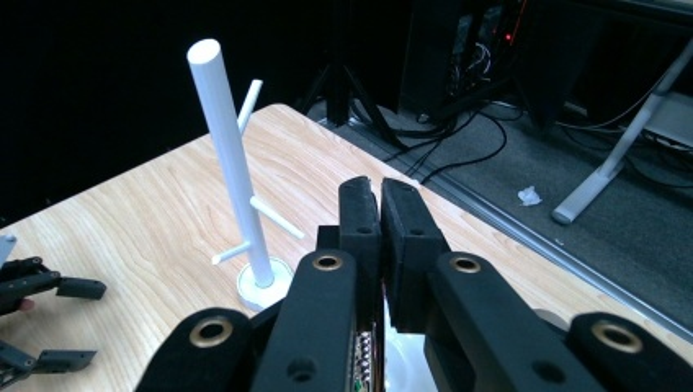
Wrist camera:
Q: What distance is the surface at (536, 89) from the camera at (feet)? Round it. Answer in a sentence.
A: The surface at (536, 89) sits about 5 ft away.
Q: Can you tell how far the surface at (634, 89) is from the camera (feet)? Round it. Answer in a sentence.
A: Its depth is about 5 ft.
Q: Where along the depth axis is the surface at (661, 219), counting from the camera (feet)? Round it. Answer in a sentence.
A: It's about 4 ft away.
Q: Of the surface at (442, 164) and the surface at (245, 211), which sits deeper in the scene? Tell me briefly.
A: The surface at (442, 164).
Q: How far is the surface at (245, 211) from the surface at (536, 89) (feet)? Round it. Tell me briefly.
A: Around 5 ft, point to point.
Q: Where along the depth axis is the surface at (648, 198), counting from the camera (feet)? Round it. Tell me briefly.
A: 5 ft.
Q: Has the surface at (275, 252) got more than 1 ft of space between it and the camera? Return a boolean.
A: true
